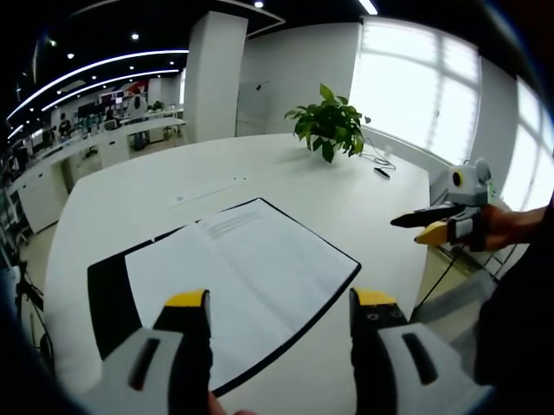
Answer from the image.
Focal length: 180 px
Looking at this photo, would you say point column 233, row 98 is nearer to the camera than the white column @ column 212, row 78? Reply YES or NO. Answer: NO
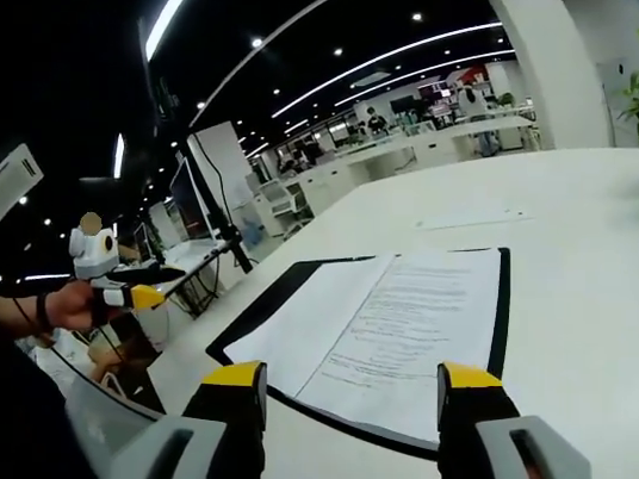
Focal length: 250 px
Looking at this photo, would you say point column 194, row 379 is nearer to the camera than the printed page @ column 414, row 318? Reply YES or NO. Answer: NO
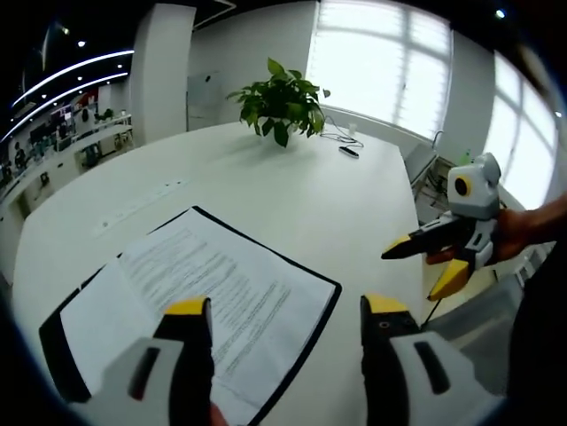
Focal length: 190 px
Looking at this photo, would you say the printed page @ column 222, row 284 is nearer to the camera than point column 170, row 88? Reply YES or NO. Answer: YES
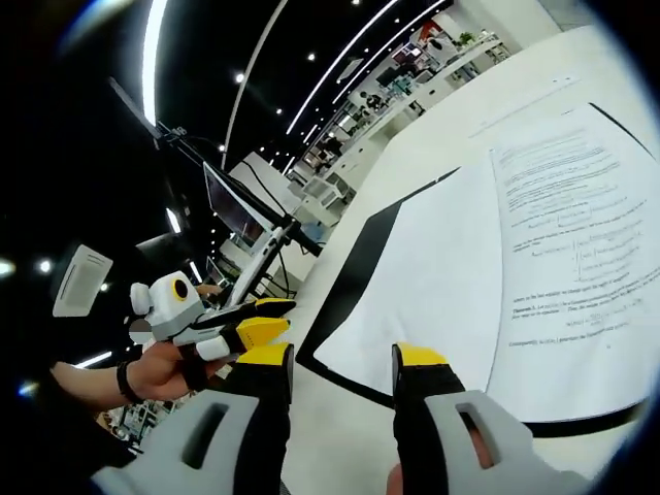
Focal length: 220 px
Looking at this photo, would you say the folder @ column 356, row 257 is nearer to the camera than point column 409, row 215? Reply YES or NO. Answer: NO
